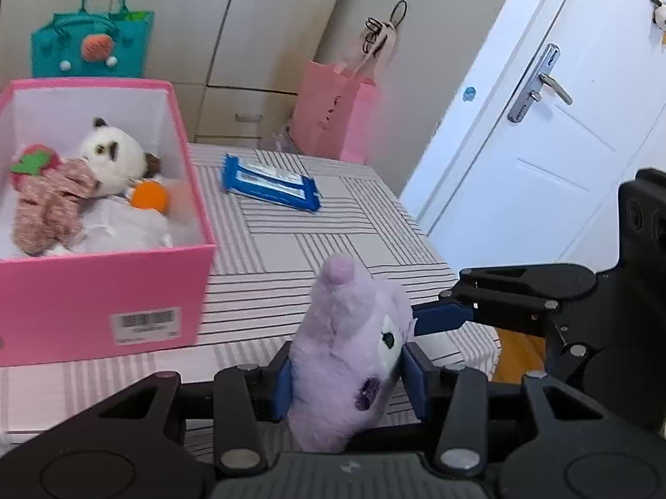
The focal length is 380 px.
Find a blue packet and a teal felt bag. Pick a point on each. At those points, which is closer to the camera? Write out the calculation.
Blue packet: at (263, 183), depth ≈ 45.5 cm
Teal felt bag: at (56, 56), depth ≈ 56.5 cm
Depths: 45.5 < 56.5
Closer: blue packet
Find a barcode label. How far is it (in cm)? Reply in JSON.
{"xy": [146, 325], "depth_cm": 23.1}
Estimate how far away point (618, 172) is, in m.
1.120
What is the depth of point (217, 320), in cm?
30.9
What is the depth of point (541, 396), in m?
0.082
